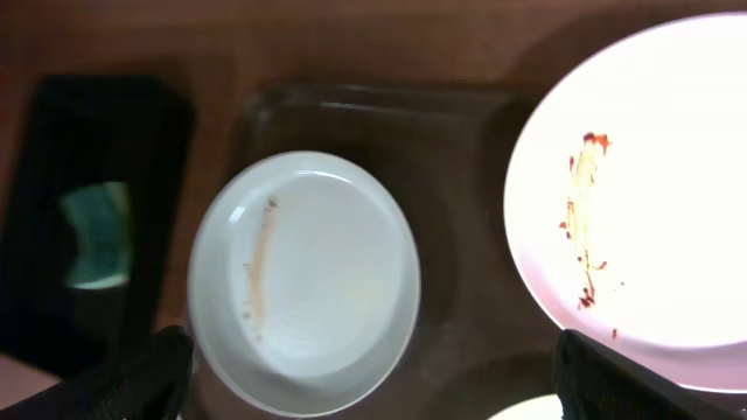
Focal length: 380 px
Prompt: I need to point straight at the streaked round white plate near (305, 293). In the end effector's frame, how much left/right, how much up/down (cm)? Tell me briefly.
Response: Go 5.1 centimeters to the left and 10.8 centimeters down.

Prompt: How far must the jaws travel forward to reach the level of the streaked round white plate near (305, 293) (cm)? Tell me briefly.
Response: Looks like 16.5 centimeters.

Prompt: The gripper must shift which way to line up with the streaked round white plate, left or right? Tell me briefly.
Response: Left, I think.

